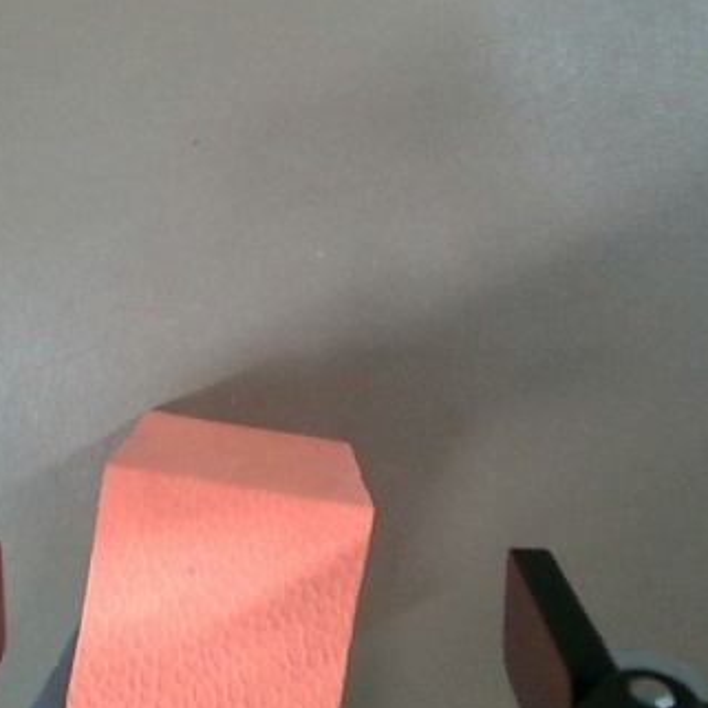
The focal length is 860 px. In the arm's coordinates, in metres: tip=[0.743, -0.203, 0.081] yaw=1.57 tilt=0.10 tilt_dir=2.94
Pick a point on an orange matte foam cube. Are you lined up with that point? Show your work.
Orange matte foam cube: pixel (230, 526)
Going straight down, the gripper lands at: (260, 555)
Gap right in the image ≈ -0.006 m
Gap up in the image ≈ 0.007 m
Image right, in the arm's axes = (cos(yaw), sin(yaw)) = (cos(1.57), sin(1.57)) = (0.001, 1.000)
Image up, in the arm's axes = (-sin(yaw), cos(yaw)) = (-1.000, 0.001)
Move = gap right × image right + gap up × image up = -0.006 × (0.001, 1.000) + 0.007 × (-1.000, 0.001) = (-0.007, -0.006) m
New position = tip + move = (0.743, -0.203) + (-0.007, -0.006) = (0.736, -0.209) m
Length of the move = √((-0.007)² + (-0.006)²) = 0.009 m
Lined up (within 0.02 m)? 0.009 < 0.02, so yes
